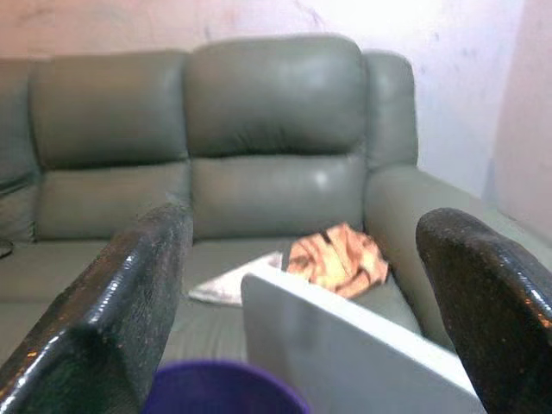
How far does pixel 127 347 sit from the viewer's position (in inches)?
2.43

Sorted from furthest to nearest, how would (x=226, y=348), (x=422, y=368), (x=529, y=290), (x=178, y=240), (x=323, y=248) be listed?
1. (x=323, y=248)
2. (x=226, y=348)
3. (x=422, y=368)
4. (x=178, y=240)
5. (x=529, y=290)

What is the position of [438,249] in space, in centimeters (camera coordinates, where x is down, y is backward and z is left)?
(1.2, -8.7, -4.1)

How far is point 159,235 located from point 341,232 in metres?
0.839

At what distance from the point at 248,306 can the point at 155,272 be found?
45.7 cm

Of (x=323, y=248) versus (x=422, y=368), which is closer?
(x=422, y=368)

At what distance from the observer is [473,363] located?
0.076m

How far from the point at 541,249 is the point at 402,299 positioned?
0.257m

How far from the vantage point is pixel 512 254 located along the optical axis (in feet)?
0.223

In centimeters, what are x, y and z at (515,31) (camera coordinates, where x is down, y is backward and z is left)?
(-52.9, -108.0, -74.1)

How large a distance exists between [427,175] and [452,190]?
93 mm

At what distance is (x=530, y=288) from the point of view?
61 millimetres

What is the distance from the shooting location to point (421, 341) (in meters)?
0.340

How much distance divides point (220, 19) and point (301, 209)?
694mm

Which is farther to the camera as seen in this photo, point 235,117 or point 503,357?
point 235,117

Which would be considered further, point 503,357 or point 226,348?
point 226,348

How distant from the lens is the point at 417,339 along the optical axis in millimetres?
342

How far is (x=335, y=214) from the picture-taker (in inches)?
37.45

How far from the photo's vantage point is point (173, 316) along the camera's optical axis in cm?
8.5

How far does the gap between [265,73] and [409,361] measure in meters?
0.802

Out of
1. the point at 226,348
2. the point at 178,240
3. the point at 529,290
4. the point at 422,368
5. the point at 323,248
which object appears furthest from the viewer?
the point at 323,248

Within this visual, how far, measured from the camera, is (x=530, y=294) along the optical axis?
60mm

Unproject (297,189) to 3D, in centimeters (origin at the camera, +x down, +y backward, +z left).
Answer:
(-3.7, -95.3, -5.9)
